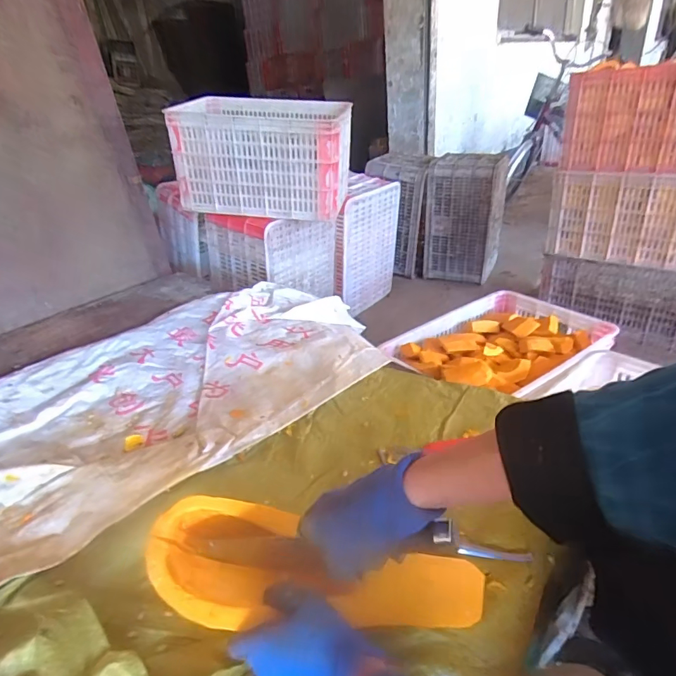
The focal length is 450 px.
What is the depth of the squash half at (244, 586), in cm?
49.2
